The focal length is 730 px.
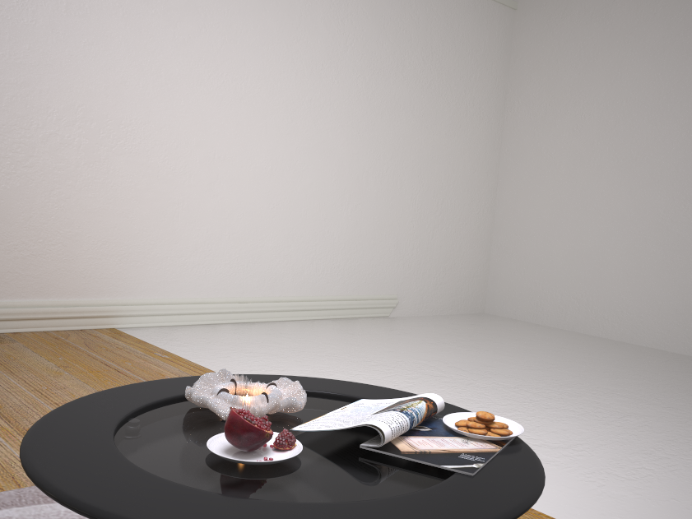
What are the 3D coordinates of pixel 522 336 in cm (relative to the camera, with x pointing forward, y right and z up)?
(575, 140, -61)

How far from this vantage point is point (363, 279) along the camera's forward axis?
5.94 meters

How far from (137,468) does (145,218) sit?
145 inches

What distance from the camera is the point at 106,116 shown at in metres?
4.44

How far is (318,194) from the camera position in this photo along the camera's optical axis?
18.2ft

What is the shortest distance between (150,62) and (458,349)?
274 cm

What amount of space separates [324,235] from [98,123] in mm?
1902

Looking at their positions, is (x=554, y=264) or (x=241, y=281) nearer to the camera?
(x=241, y=281)

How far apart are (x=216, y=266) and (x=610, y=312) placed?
3276 millimetres

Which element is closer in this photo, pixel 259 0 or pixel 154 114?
pixel 154 114

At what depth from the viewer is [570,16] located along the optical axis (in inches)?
251

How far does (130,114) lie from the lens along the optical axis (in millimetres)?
4528

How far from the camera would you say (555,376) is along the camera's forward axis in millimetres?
4341

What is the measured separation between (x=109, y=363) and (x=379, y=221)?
2.83 meters

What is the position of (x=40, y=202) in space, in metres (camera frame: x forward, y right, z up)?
(4.25, -1.75, 0.33)

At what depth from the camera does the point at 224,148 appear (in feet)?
16.3

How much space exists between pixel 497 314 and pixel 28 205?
431 centimetres

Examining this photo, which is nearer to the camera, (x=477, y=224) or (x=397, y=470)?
(x=397, y=470)

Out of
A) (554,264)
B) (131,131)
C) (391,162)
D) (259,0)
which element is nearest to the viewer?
(131,131)

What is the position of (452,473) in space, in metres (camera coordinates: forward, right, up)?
(1.28, 0.19, -0.37)

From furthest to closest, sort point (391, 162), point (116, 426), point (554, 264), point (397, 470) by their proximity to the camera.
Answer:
point (554, 264) > point (391, 162) > point (116, 426) > point (397, 470)

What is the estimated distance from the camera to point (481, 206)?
682 centimetres

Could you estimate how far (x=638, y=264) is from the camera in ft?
19.2
